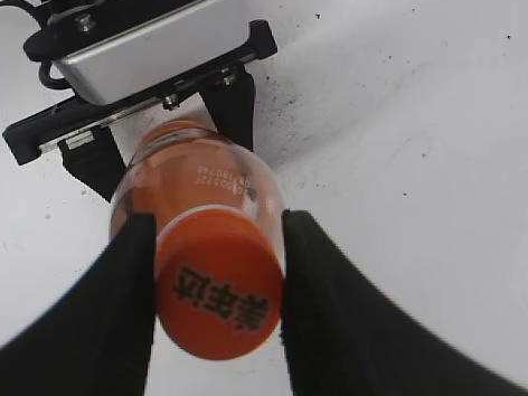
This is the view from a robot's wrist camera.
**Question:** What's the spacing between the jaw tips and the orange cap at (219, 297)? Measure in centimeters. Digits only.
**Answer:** 1.2

